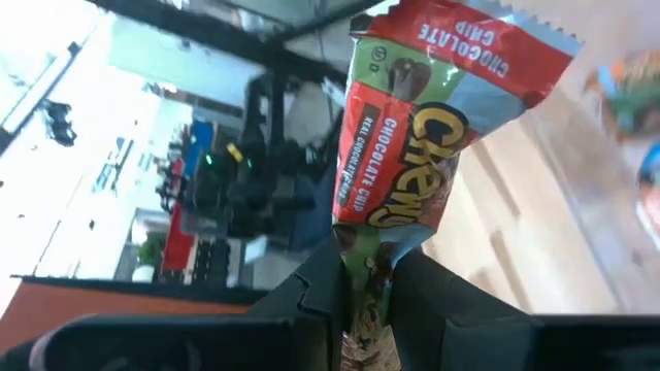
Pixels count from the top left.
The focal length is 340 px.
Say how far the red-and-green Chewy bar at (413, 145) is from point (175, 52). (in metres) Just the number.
4.295
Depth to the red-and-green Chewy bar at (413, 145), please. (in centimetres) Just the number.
6.9
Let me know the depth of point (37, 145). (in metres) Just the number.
3.030
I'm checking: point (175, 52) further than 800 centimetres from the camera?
no
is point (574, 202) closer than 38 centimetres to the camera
yes
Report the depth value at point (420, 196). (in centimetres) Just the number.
7.4
